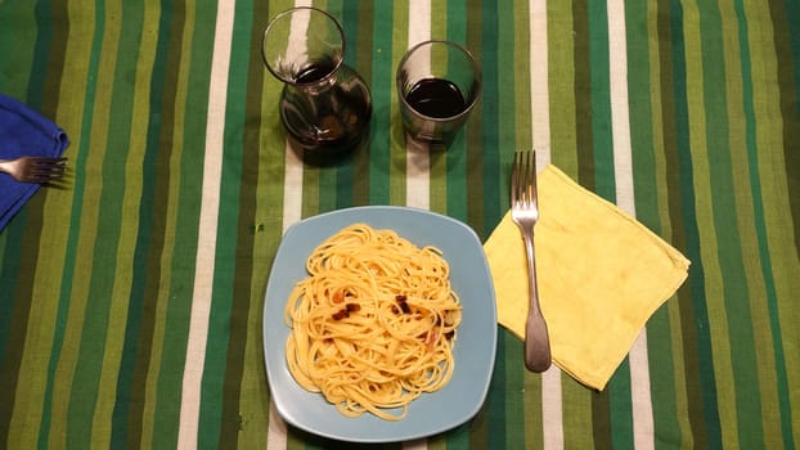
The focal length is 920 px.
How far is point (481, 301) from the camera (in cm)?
81.6
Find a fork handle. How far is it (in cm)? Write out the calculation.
Location: (535, 318)
Edge pixels: (531, 229), (539, 372)
Size in pixels = √((539 - 531)² + (372 - 229)²) = 143 px
True size ≈ 12.9 cm
Distance from the camera = focal length · true size / size in pixels = 920 · 12.9 / 143 = 83.0 cm
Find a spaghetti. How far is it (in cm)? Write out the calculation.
Location: (373, 322)
Edge pixels: (363, 412), (381, 232)
Size in pixels = √((381 - 363)² + (412 - 232)²) = 181 px
True size ≈ 16.2 cm
Distance from the camera = focal length · true size / size in pixels = 920 · 16.2 / 181 = 82.3 cm
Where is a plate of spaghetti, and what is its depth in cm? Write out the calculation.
Location: (380, 324)
Edge pixels: (318, 432), (441, 216)
Size in pixels = √((441 - 318)² + (432 - 216)²) = 249 px
True size ≈ 22.2 cm
Distance from the camera = focal length · true size / size in pixels = 920 · 22.2 / 249 = 82.0 cm
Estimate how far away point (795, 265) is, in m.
0.864
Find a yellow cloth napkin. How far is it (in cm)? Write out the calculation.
Location: (584, 278)
Edge pixels: (538, 178), (628, 350)
Size in pixels = √((628 - 538)² + (350 - 178)²) = 194 px
True size ≈ 18.1 cm
Distance from the camera = focal length · true size / size in pixels = 920 · 18.1 / 194 = 85.8 cm
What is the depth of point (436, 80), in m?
0.855
